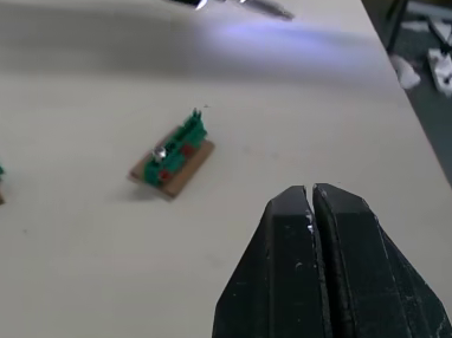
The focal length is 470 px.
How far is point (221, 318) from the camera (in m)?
0.06
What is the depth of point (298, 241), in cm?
7.3
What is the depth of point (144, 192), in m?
0.24
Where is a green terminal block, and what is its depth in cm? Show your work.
Location: (172, 155)
Opposite edges: (145, 181), (202, 124)
Span in the image = √((202 - 145)² + (181 - 124)²) = 81 px
True span ≈ 4.3 cm
Distance from the camera = focal length · true span / span in the image = 470 · 4.3 / 81 = 25.0 cm
